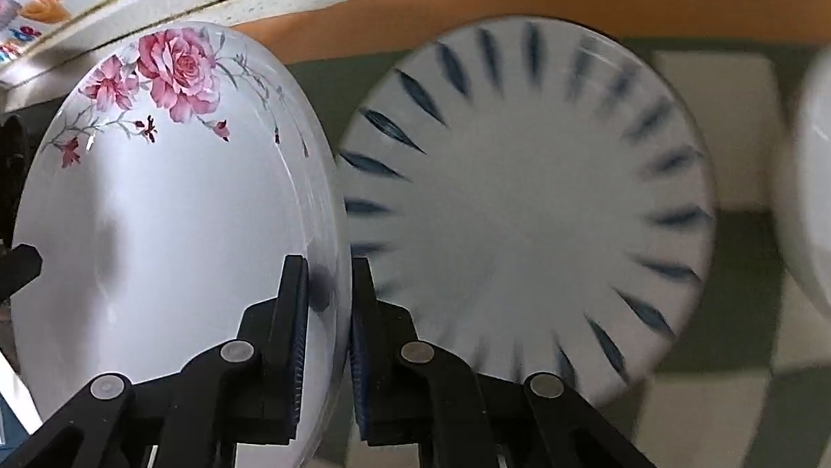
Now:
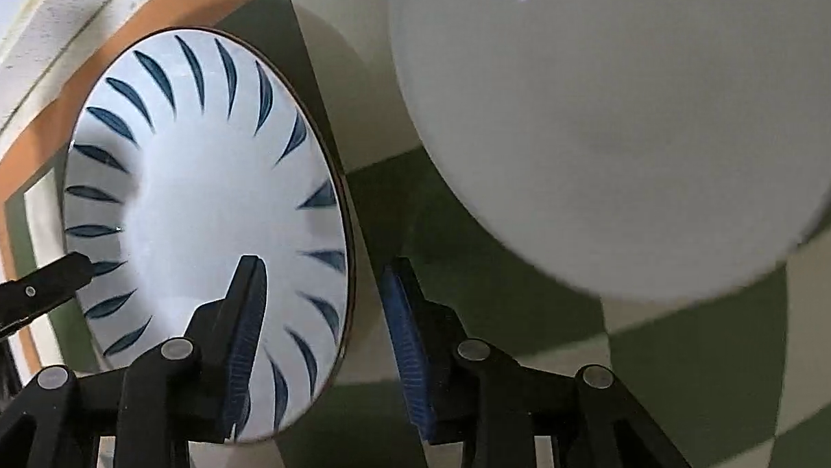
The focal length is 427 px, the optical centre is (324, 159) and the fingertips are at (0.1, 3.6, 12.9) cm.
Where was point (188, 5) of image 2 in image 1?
[552, 6]
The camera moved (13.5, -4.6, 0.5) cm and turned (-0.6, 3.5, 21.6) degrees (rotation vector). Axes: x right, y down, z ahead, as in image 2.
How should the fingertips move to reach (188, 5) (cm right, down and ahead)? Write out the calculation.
Match in image 1: (552, 6)
Lens distortion: too large to triangulate
Estimated depth ~ 18.8 cm
Right of the camera ~ -6.5 cm
Down from the camera ~ -7.4 cm
From the fingertips = (right, down, depth) - fingertips = (-6.5, -7.4, 18.8) - (0.1, 3.6, 12.9) = (-6.6, -11.0, 5.9) cm
If I closed now, would that point be between the fingertips? no
